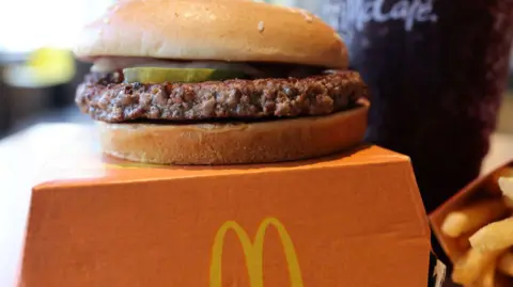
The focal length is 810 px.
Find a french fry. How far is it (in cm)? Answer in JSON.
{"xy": [472, 217], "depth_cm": 30.9}
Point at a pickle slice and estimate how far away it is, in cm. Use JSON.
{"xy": [177, 75], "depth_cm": 29.3}
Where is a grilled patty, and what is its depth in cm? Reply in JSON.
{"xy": [217, 98], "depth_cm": 28.0}
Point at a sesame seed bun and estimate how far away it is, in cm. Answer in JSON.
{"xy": [236, 139], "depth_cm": 29.0}
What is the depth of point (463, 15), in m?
0.36
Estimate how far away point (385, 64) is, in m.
0.38
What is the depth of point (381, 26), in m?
0.37
